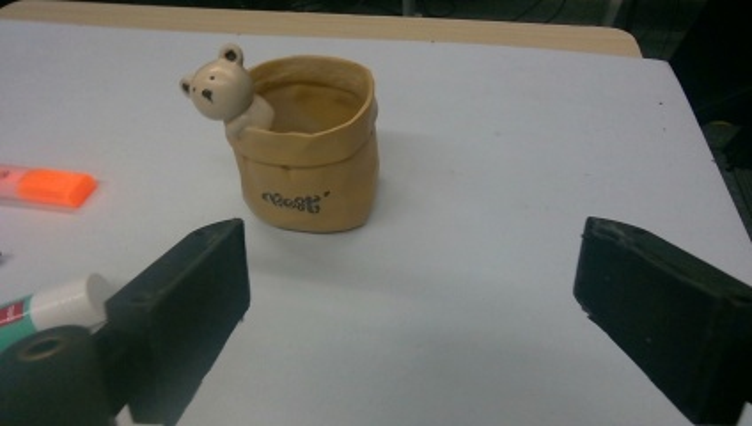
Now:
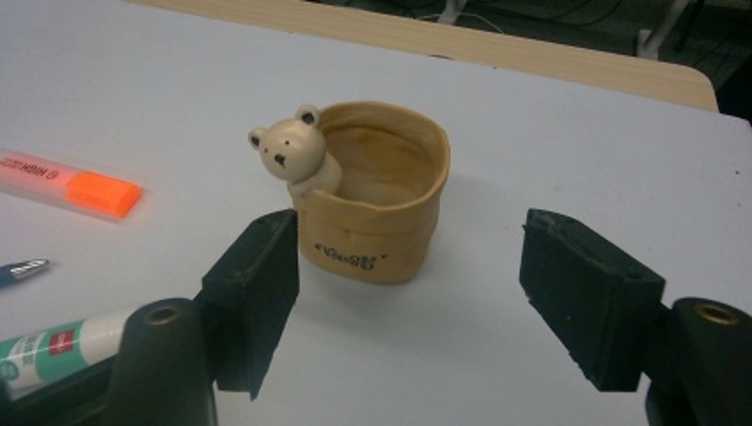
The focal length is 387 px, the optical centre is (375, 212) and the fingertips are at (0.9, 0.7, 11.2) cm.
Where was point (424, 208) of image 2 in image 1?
[356, 132]
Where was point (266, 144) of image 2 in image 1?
[194, 84]
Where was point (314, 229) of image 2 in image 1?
[257, 176]
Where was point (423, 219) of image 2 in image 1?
[356, 144]
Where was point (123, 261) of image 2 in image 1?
[78, 246]
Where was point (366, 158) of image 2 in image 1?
[307, 118]
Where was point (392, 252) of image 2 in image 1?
[334, 188]
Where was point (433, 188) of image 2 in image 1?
[361, 109]
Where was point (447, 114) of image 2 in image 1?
[389, 85]
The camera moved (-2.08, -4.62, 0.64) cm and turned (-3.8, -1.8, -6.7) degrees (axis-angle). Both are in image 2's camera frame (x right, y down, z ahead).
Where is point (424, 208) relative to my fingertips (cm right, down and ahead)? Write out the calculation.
Match in image 1: (356, 132)
Lens distortion: small
With the camera's turn undone = (356, 132) rotated by (3.8, 1.8, 6.7) degrees = (379, 104)
Disparity in y = 104 - 208 = -104 px
Pixels from centre = 104 - 212 = -108 px
Depth = (focal length · move down - pixels from centre · move ahead) / disparity = (387 · (-4.62) - (-108) · 0.64) / (-104) = (-1787.94 - (-69.12)) / (-104) = -1718.82 / (-104) = 16.5 cm
Right of the camera = (x - centre x) · depth / focal length = (424 - 375) · 16.5 / 387 = 2.1 cm
Down from the camera = (y - centre y) · depth / focal length = (208 - 212) · 16.5 / 387 = -0.2 cm
From the fingertips = (right, down, depth) - fingertips = (2.1, -0.2, 16.5) - (0.9, 0.7, 11.2) = (1.2, -0.9, 5.3) cm
Between the fingers? no
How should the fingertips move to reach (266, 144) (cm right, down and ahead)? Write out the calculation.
Match in image 1: (194, 84)
Lens distortion: small
With the camera's turn undone = (194, 84) rotated by (3.8, 1.8, 6.7) degrees = (222, 37)
Disparity in y = 37 - 144 = -107 px
Pixels from centre = 37 - 212 = -175 px
Depth = (focal length · move down - pixels from centre · move ahead) / disparity = (387 · (-4.62) - (-175) · 0.64) / (-107) = (-1787.94 - (-112)) / (-107) = -1675.94 / (-107) = 15.7 cm
Right of the camera = (x - centre x) · depth / focal length = (266 - 375) · 15.7 / 387 = -4.4 cm
Down from the camera = (y - centre y) · depth / focal length = (144 - 212) · 15.7 / 387 = -2.8 cm
From the fingertips = (right, down, depth) - fingertips = (-4.4, -2.8, 15.7) - (0.9, 0.7, 11.2) = (-5.3, -3.5, 4.5) cm
Between the fingers? no
